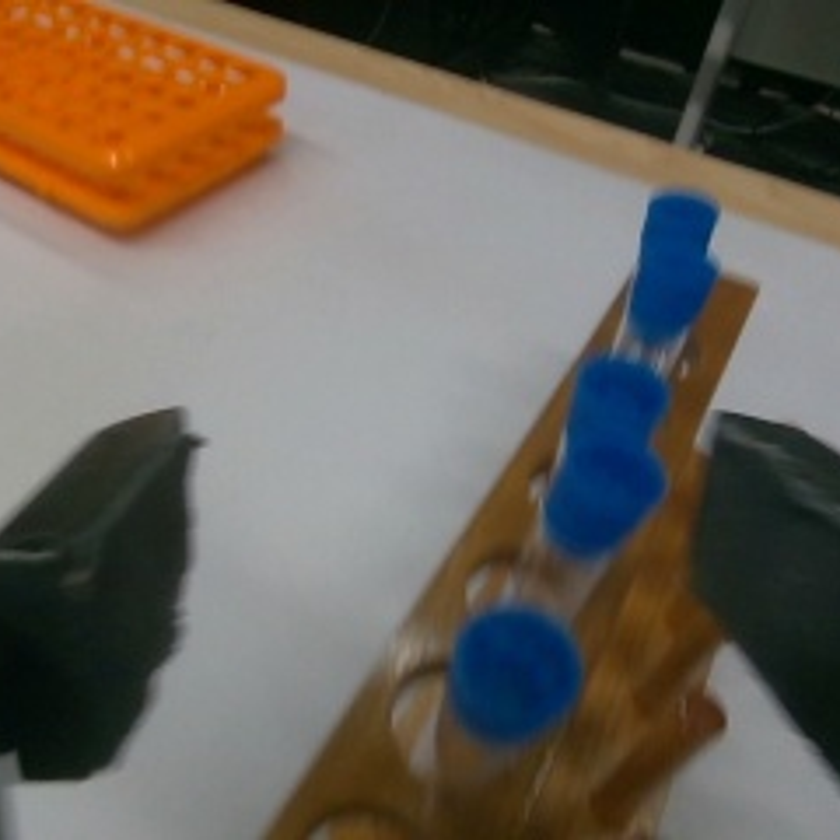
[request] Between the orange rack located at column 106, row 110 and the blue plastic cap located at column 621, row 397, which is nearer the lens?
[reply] The blue plastic cap.
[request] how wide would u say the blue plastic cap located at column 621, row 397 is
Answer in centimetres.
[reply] Approximately 1.6 cm.
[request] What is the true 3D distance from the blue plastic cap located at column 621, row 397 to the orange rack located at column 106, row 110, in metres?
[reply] Approximately 0.325 m.
